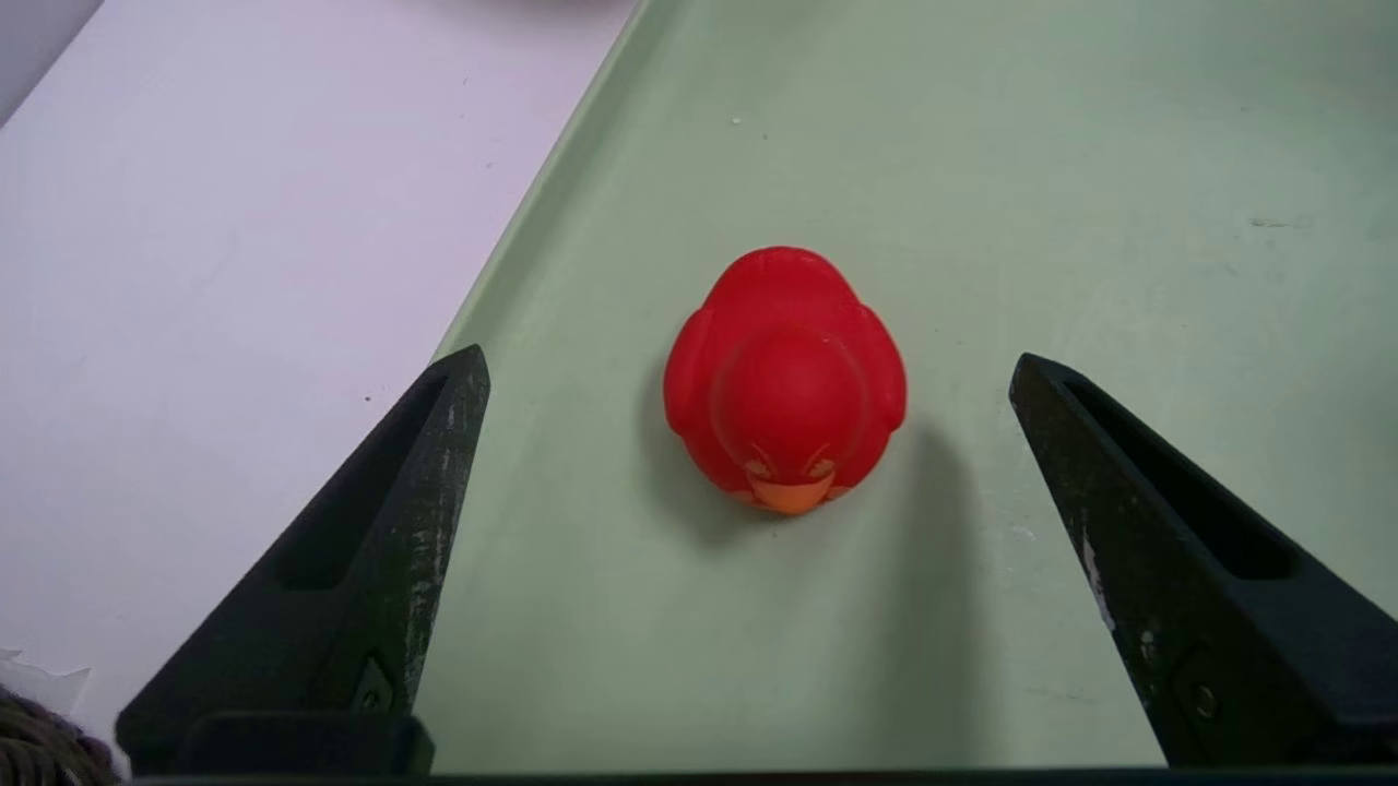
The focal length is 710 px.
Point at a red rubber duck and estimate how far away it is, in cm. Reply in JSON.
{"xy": [785, 376], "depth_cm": 11.0}
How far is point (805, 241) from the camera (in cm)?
16.2
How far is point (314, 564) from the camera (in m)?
0.077
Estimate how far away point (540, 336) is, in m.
0.162
